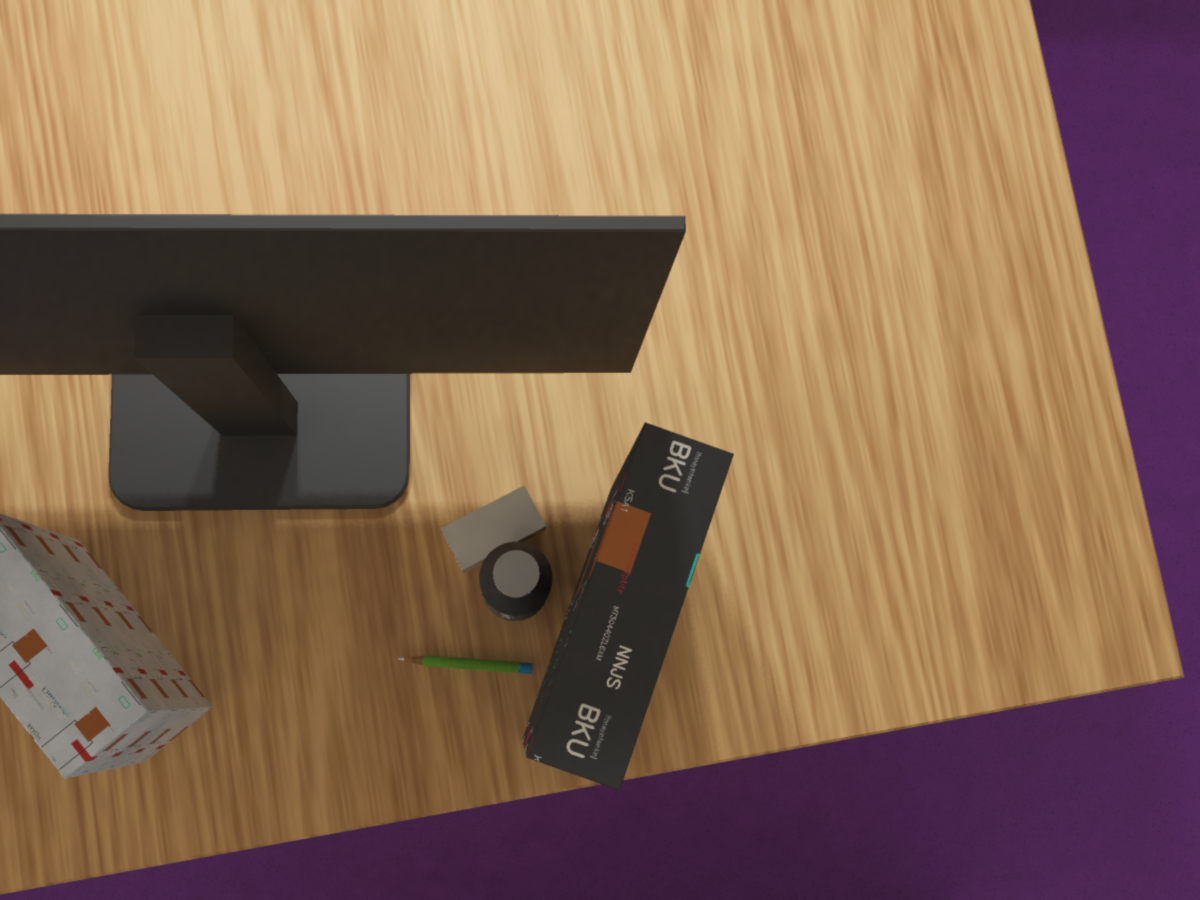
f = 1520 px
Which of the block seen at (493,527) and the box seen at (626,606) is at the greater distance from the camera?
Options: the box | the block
the block

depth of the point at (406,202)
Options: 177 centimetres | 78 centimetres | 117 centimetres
117 centimetres

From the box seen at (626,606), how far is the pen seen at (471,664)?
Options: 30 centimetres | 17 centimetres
30 centimetres

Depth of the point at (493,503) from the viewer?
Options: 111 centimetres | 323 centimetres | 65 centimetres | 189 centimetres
111 centimetres

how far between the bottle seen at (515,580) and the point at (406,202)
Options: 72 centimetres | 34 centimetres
34 centimetres

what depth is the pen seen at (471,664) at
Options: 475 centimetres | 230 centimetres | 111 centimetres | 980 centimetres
111 centimetres

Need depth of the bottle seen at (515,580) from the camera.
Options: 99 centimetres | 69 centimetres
99 centimetres

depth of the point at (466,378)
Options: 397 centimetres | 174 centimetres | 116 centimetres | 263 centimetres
116 centimetres

